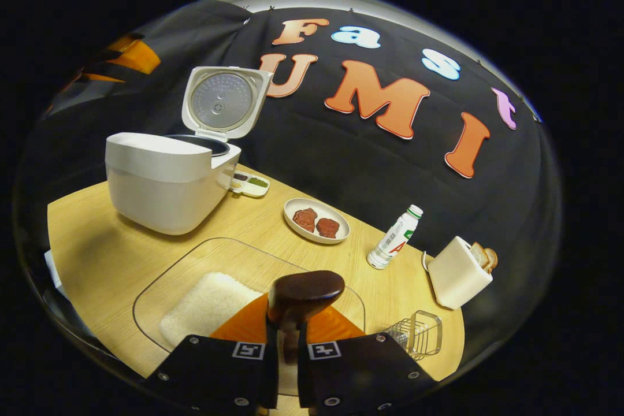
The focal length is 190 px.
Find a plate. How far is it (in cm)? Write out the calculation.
Pixel: (298, 204)
Edge pixels: (284, 205), (346, 236)
Size in pixels = √((346 - 284)² + (236 - 205)²) = 69 px
Physical size ≈ 20.6 cm
Distance = focal length × physical size / size in pixels = 190 × 20.6 / 69 = 56.7 cm
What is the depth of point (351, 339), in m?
0.067
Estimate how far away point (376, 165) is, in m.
0.618
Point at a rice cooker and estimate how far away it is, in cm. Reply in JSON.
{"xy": [157, 163], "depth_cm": 18.4}
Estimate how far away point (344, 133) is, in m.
0.616
